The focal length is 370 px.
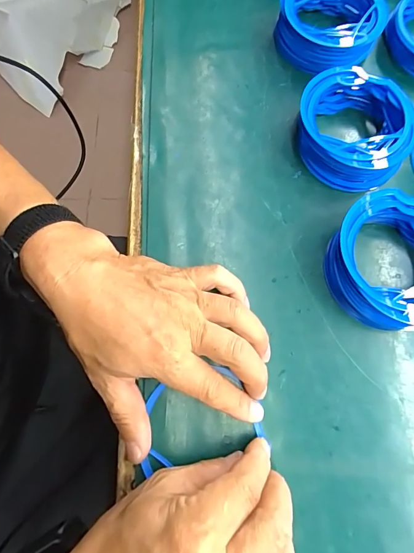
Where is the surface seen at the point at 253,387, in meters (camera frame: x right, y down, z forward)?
(0.032, 0.074, 0.273)

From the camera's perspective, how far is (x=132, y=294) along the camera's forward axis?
25.4 centimetres

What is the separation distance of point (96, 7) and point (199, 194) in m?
1.225

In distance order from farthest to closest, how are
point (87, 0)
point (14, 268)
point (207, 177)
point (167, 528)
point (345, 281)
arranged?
1. point (87, 0)
2. point (207, 177)
3. point (345, 281)
4. point (14, 268)
5. point (167, 528)

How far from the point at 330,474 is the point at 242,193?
0.726 ft

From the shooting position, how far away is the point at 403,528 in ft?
0.930

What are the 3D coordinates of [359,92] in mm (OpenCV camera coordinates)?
(144, -175, 328)

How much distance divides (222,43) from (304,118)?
5.37 inches

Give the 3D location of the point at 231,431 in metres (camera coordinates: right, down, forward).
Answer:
(0.017, 0.109, 0.289)

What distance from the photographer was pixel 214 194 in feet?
1.055

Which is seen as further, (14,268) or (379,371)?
(379,371)

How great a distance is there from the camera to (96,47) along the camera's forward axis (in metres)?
1.158

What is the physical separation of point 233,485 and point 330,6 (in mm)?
437

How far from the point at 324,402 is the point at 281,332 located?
0.189 ft

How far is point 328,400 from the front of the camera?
0.297 metres

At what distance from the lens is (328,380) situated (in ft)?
0.983

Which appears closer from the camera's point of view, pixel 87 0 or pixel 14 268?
pixel 14 268

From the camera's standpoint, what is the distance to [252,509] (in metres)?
0.235

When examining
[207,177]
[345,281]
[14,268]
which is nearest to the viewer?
[14,268]

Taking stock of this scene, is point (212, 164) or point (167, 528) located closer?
point (167, 528)

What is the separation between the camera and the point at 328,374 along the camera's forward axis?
0.300m

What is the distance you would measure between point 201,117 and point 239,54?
0.082 m

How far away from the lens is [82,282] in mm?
248
